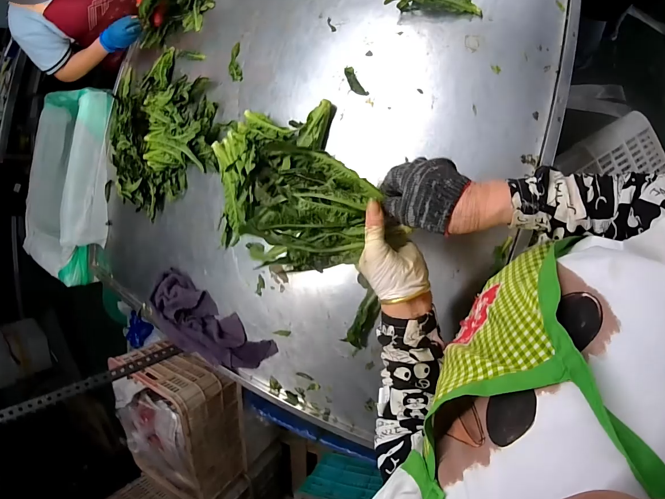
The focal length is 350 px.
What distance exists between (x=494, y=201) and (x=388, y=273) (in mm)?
140

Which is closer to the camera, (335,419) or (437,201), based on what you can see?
(437,201)

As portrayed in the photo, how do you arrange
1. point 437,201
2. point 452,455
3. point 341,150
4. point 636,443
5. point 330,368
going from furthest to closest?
1. point 330,368
2. point 341,150
3. point 437,201
4. point 452,455
5. point 636,443

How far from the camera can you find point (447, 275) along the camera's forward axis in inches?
20.52

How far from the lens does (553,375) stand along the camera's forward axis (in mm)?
185

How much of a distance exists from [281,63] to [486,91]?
37.9 cm

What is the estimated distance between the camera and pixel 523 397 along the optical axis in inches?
7.69

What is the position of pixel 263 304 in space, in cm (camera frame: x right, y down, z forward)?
(-13.6, 10.8, 67.3)

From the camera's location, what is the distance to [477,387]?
0.225 meters

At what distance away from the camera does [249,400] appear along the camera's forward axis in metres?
1.189

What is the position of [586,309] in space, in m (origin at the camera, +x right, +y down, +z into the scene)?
(0.170, 0.045, 0.190)

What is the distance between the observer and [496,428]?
8.04 inches

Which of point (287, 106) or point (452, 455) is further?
point (287, 106)

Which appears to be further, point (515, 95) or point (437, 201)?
point (515, 95)

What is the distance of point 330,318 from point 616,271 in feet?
1.616

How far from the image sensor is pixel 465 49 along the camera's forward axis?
1.532 ft

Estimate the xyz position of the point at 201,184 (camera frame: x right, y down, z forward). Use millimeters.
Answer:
(-283, -134, 705)

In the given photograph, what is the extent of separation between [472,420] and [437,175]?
0.244 m

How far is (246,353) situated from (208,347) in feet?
0.297

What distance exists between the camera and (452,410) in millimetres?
260

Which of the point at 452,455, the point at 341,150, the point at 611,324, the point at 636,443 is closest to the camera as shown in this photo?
the point at 636,443

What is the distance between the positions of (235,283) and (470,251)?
0.450 metres

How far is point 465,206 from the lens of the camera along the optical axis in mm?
340
